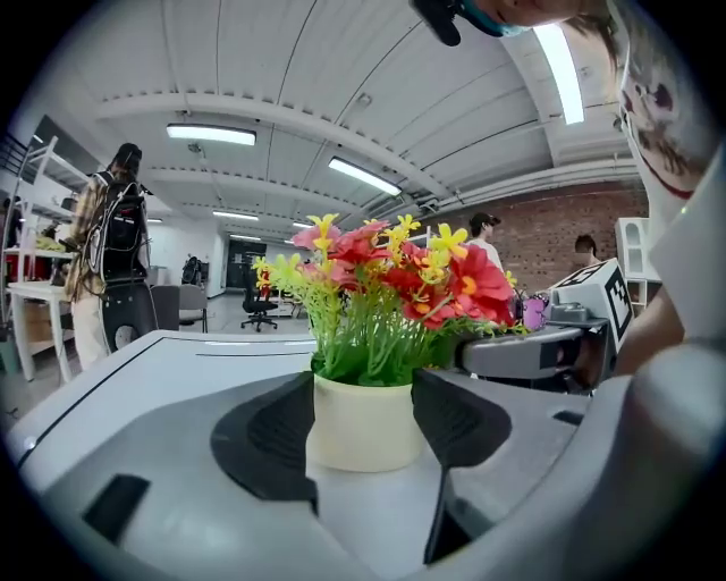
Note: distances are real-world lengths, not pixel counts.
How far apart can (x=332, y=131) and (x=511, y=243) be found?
301.3 cm

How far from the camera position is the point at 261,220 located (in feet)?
15.690

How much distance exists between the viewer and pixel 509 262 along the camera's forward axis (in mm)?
2203

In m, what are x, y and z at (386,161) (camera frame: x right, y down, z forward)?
(0.300, -1.870, 2.191)

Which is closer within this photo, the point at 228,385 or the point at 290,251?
the point at 228,385

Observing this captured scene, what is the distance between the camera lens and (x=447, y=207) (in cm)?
293.8

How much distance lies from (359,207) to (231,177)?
3041 mm

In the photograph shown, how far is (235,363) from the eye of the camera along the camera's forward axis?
24.0 centimetres

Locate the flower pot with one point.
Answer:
(363, 426)

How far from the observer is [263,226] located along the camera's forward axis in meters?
4.862

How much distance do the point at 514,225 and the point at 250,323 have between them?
16.196 ft

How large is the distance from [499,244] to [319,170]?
340.4 centimetres

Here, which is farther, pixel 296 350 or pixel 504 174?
pixel 504 174

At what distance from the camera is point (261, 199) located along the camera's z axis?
381.1 cm

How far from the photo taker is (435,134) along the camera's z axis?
1710mm

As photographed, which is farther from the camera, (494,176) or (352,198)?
(352,198)

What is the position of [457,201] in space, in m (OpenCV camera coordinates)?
(1.647, -1.565, 2.684)

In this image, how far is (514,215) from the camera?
2.093 m
